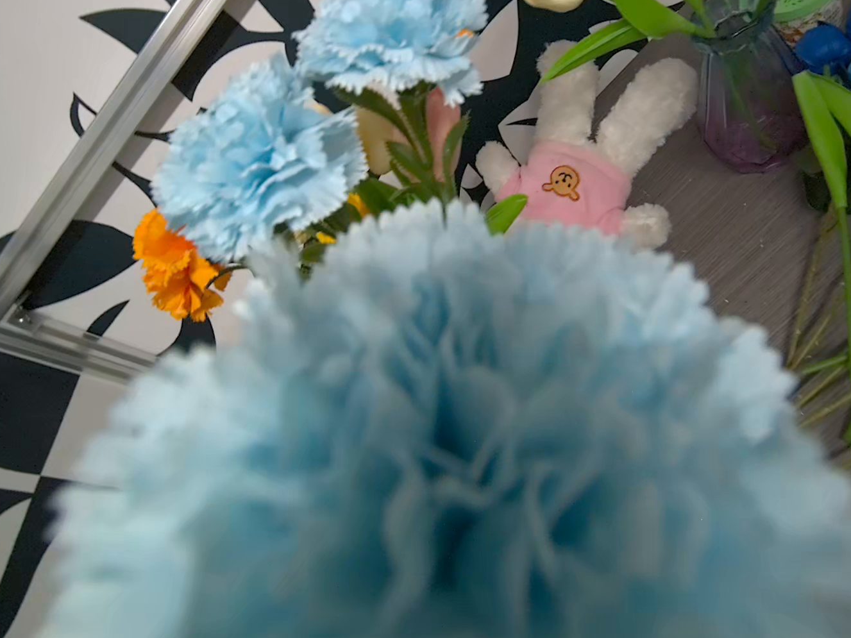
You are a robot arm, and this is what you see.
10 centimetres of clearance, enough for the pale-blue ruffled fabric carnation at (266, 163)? Yep.
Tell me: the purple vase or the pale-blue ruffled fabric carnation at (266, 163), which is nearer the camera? It looks like the pale-blue ruffled fabric carnation is nearer.
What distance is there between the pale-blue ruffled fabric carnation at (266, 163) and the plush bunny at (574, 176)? roughly 35.8 centimetres
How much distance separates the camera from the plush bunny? Somewhere near 44.1 centimetres.
